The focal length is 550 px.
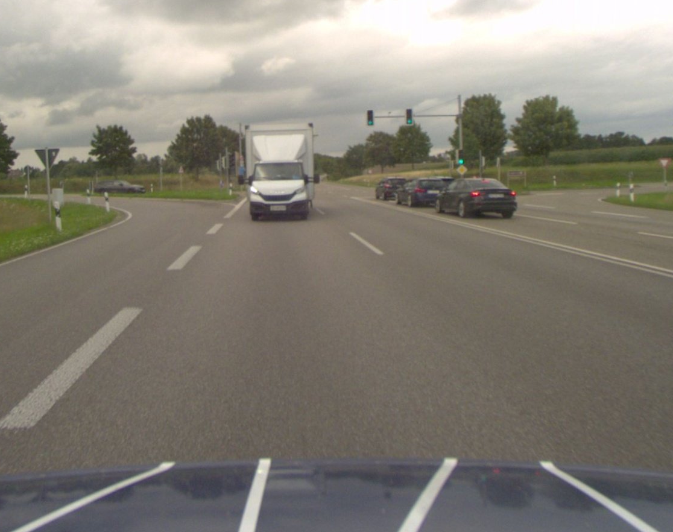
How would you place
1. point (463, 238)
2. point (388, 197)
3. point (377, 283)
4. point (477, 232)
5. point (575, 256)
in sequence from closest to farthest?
point (377, 283)
point (575, 256)
point (463, 238)
point (477, 232)
point (388, 197)

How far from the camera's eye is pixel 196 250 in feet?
40.6

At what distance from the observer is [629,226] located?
18.1 m

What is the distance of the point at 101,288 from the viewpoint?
825 cm

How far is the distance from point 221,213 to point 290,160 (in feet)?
17.4

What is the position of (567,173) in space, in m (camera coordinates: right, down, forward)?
(25.04, -10.72, 64.26)

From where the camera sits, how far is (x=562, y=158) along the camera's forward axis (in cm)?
8251

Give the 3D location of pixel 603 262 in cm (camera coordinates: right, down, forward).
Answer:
(474, -16, 1086)

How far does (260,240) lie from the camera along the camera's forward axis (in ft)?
46.6

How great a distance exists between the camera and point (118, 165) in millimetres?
65330

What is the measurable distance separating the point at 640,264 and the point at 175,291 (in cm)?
817

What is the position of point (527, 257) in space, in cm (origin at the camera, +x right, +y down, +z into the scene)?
(358, -25, 1133)

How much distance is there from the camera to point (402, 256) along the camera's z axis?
37.4 ft

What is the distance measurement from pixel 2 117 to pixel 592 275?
6825cm

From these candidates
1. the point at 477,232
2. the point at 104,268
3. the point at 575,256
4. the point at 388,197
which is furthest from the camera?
the point at 388,197

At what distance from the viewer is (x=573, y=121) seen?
71.0 m

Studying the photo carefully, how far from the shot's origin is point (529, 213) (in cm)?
2345

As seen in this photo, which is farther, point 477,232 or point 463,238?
point 477,232

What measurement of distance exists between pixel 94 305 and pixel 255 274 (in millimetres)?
2866

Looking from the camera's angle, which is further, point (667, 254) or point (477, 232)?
point (477, 232)

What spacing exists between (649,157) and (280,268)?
81.8 meters

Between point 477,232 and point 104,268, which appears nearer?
point 104,268

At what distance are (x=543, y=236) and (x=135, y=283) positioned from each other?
1082cm
